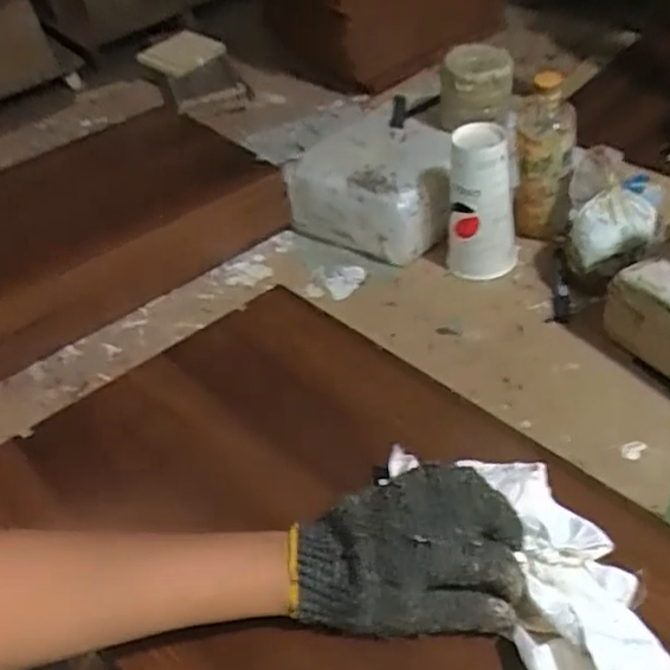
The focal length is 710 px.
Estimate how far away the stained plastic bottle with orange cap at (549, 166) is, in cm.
81.0
